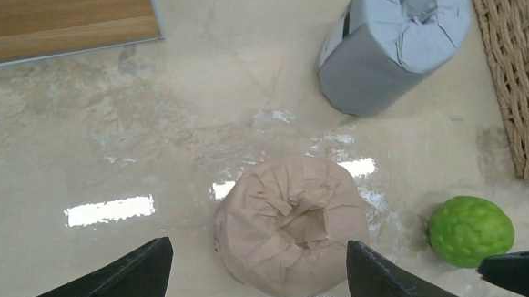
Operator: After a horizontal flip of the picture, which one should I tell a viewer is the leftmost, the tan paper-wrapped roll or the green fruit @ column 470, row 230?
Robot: the green fruit
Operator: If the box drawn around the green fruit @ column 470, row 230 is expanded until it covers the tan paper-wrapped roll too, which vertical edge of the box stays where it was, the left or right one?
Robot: right
